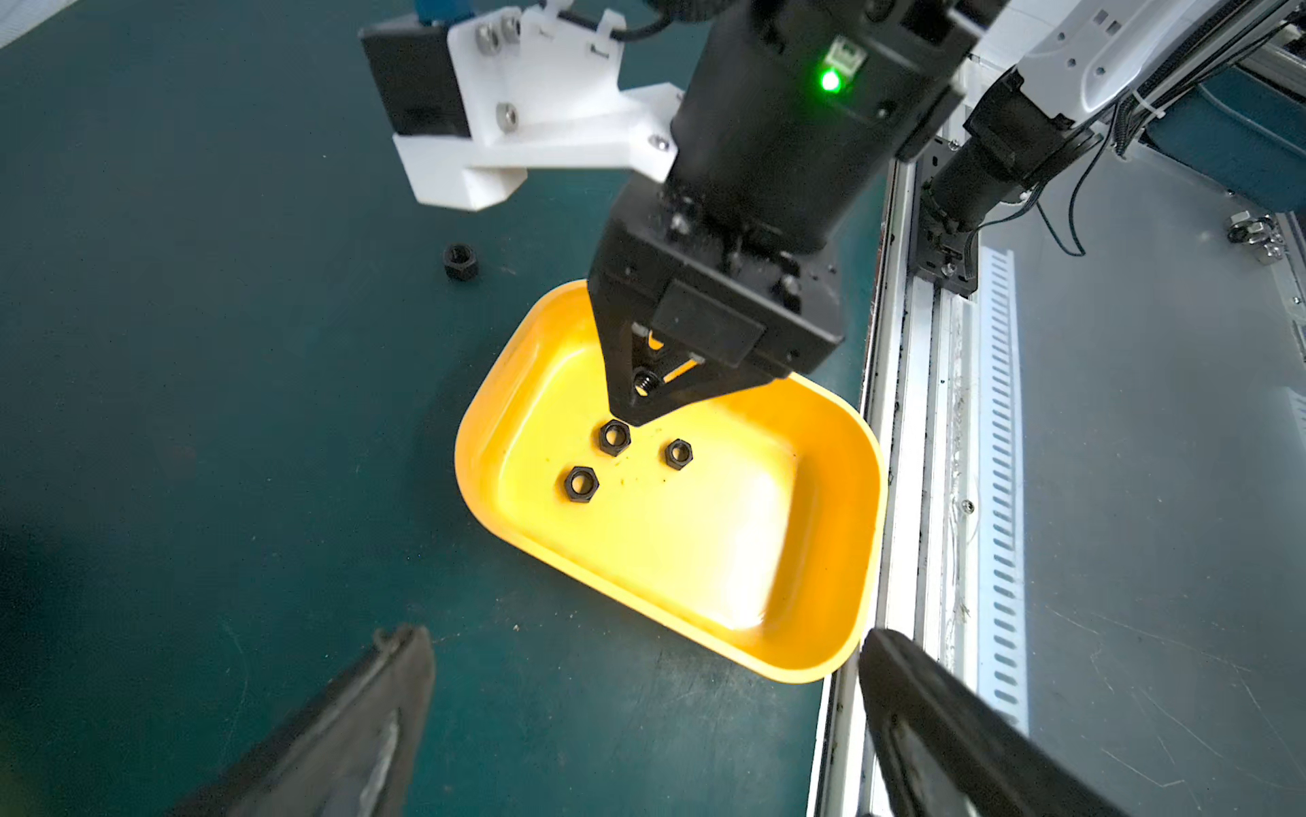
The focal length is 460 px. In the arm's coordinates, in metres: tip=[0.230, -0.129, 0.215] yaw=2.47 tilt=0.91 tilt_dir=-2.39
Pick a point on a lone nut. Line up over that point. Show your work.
Lone nut: pixel (460, 262)
Going straight down, the gripper lands at: (582, 628)
Offset right in the picture: about -0.106 m
Offset up in the picture: about 0.236 m
Picture right, in the arm's axes = (cos(yaw), sin(yaw)) = (cos(2.47), sin(2.47)) = (-0.783, 0.622)
Picture up, in the arm's axes = (-sin(yaw), cos(yaw)) = (-0.622, -0.783)
Move = offset right * picture right + offset up * picture up = -0.106 * (-0.783, 0.622) + 0.236 * (-0.622, -0.783) = (-0.064, -0.251) m
New position = tip + move = (0.230, -0.129) + (-0.064, -0.251) = (0.166, -0.380) m
Distance to move = sqrt((-0.064)^2 + (-0.251)^2) = 0.259 m
Lined up before the move (within 0.02 m)? 0.259 >= 0.02, so no
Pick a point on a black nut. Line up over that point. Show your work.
Black nut: pixel (645, 382)
Going straight down, the gripper lands at: (582, 628)
Offset right in the picture: about 0.012 m
Offset up in the picture: about 0.090 m
Picture right, in the arm's axes = (cos(yaw), sin(yaw)) = (cos(2.47), sin(2.47)) = (-0.783, 0.622)
Picture up, in the arm's axes = (-sin(yaw), cos(yaw)) = (-0.622, -0.783)
Move = offset right * picture right + offset up * picture up = 0.012 * (-0.783, 0.622) + 0.090 * (-0.622, -0.783) = (-0.065, -0.063) m
New position = tip + move = (0.230, -0.129) + (-0.065, -0.063) = (0.165, -0.192) m
Distance to move = sqrt((-0.065)^2 + (-0.063)^2) = 0.091 m
Lined up before the move (within 0.02 m)? 0.091 >= 0.02, so no
